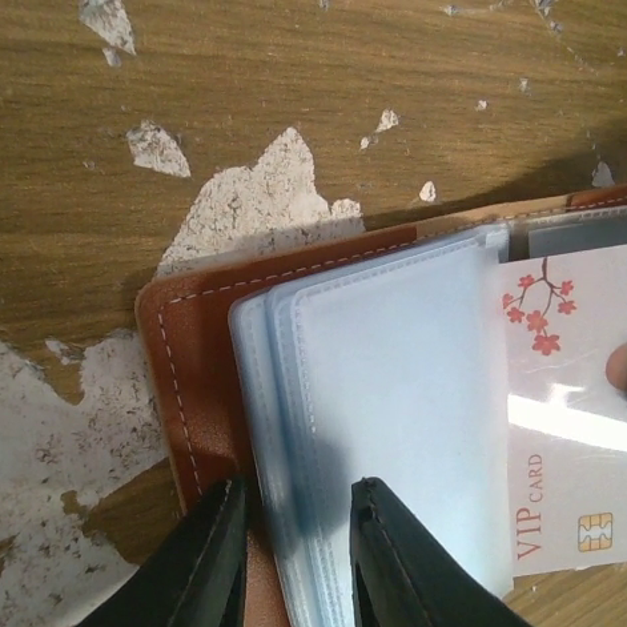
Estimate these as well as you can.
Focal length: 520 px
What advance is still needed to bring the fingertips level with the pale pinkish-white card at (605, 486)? roughly 2.7 centimeters
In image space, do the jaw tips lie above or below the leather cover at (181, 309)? below
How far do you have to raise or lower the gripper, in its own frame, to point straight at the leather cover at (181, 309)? up: 3.7 centimeters
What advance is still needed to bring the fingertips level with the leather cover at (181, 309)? roughly 0.7 centimeters
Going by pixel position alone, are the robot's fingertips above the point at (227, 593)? yes
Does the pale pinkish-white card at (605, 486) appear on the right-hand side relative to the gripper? yes
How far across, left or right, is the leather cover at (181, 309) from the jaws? left: 1.9 centimeters
